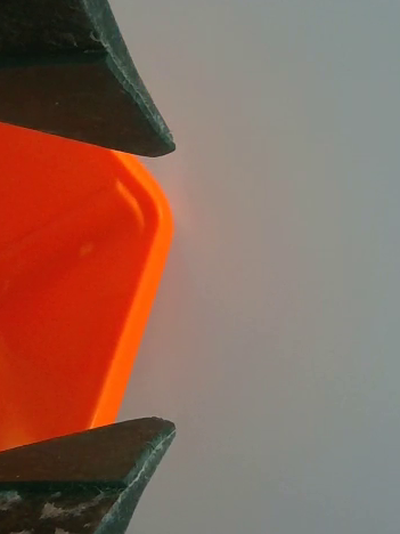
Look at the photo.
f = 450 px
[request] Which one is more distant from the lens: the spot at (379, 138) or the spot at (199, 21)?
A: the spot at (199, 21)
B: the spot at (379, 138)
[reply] A
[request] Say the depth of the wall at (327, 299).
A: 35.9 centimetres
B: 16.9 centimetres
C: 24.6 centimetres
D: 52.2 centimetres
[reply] A
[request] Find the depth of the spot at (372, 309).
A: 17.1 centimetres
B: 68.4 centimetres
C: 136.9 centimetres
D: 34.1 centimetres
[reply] D
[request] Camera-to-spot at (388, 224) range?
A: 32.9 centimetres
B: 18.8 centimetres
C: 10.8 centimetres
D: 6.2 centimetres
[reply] A
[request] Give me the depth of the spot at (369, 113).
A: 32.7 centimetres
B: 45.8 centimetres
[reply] A
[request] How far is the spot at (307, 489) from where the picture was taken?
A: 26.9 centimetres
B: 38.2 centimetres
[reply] B
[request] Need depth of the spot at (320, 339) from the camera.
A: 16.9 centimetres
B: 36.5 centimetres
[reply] B
